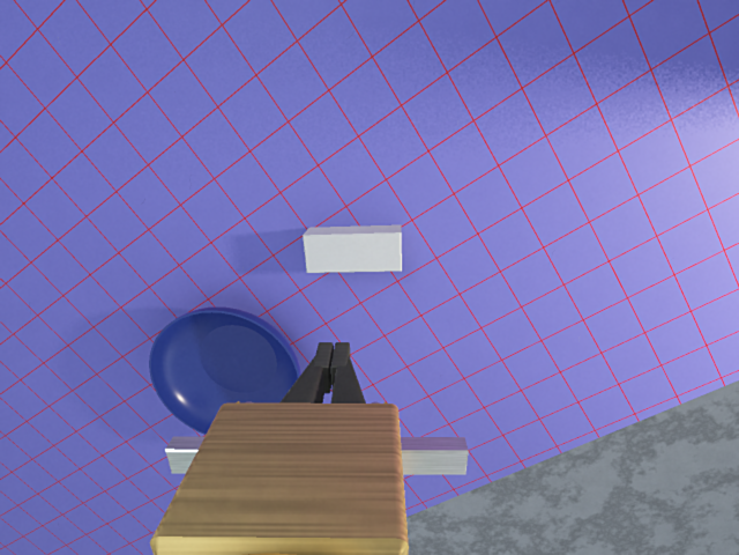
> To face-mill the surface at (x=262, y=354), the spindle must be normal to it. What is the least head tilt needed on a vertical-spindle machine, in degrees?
0 deg
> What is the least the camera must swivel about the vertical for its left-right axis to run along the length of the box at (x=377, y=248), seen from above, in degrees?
3 deg
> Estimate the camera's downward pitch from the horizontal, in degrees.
69 deg
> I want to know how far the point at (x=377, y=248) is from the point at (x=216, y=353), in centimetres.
17 cm
